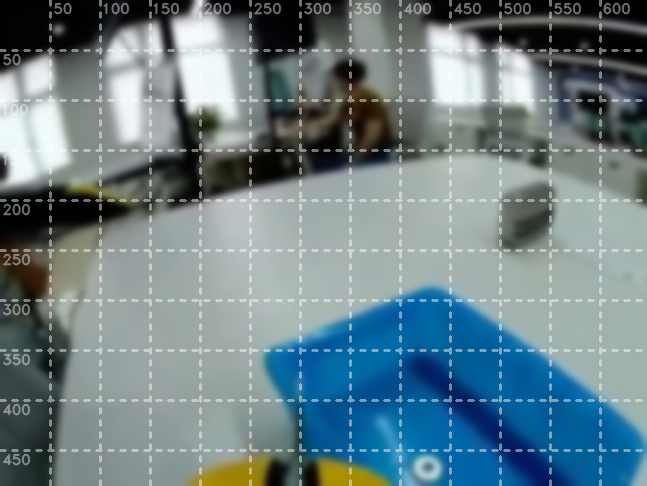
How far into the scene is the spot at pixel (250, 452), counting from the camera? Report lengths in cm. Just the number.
16.1
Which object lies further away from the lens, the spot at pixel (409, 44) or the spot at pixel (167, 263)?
spot at pixel (409, 44)
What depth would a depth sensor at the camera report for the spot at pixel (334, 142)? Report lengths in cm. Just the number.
230.9
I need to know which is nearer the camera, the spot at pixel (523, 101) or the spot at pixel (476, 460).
spot at pixel (476, 460)
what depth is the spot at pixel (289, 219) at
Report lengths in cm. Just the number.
51.8
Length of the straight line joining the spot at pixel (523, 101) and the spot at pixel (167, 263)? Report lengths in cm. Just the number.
693.9
